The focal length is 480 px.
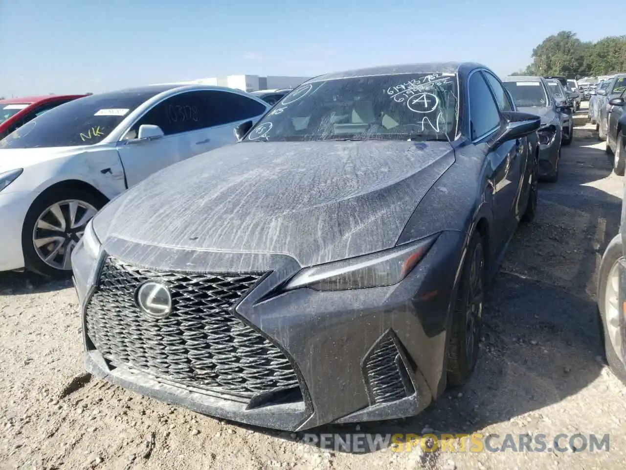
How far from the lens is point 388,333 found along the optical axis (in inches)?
68.3

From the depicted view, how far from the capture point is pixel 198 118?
5.42m

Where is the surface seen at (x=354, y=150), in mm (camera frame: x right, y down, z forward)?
(235, -473, 2709)

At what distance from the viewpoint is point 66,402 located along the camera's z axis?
2475 mm

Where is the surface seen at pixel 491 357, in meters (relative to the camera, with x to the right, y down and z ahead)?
(0.97, 0.67, 2.62)

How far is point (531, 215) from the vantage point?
4.85 m

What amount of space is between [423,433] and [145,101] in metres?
4.23

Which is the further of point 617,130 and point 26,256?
point 617,130

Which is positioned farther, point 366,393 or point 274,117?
point 274,117

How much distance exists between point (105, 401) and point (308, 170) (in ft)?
5.13

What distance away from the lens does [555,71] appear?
60.3 m

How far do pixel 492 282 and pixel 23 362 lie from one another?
9.41ft

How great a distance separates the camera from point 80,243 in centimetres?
241

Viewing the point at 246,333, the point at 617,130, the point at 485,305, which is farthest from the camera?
the point at 617,130

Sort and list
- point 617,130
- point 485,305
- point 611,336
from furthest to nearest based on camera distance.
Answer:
point 617,130, point 485,305, point 611,336

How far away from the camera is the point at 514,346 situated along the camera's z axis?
2719mm

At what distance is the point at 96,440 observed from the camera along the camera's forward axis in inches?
85.8

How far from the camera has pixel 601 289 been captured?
2592 millimetres

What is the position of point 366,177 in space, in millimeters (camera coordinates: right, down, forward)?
(246, -264, 2236)

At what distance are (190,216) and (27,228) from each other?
98.3 inches

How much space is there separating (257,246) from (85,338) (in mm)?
1046

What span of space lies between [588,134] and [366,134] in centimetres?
1254
